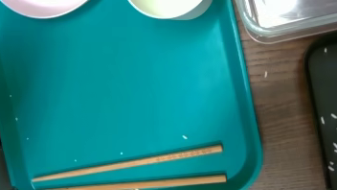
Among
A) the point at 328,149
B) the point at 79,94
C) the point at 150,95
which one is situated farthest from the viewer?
the point at 79,94

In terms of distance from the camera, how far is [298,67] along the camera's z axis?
0.975 feet

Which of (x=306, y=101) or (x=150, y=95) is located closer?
(x=306, y=101)

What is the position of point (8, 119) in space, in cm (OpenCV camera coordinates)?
(-20.0, 3.0, 38.8)

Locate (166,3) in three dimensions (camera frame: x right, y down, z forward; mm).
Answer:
(-2, -72, 245)

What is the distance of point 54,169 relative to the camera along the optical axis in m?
0.384

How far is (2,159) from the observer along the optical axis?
390 millimetres

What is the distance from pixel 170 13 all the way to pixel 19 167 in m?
0.285

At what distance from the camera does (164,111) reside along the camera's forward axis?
33.6cm

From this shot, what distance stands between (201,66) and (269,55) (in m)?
0.068

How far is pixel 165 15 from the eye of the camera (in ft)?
0.793

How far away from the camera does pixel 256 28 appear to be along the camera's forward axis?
29.2 cm

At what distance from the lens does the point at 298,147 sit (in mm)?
304

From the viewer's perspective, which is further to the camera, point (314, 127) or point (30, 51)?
point (30, 51)

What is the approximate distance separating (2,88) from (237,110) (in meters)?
0.288

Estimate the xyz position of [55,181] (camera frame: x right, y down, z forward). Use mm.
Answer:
(-140, 107, 385)

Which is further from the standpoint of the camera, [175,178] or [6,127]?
[6,127]

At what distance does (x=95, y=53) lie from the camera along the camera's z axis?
0.352m

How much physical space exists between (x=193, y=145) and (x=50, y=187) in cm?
19.2

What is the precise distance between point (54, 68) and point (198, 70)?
174mm

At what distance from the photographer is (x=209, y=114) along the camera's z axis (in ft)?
1.061

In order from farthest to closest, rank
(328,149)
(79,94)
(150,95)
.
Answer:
1. (79,94)
2. (150,95)
3. (328,149)

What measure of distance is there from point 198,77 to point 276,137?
0.098 metres
